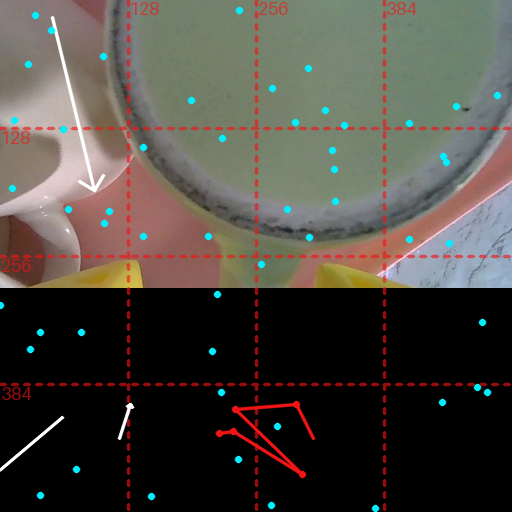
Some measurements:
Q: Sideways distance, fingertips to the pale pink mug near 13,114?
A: left 4.8 cm
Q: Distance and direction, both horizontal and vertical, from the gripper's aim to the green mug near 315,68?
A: right 1.3 cm / up 5.9 cm
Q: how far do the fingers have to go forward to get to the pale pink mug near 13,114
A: 0.7 cm
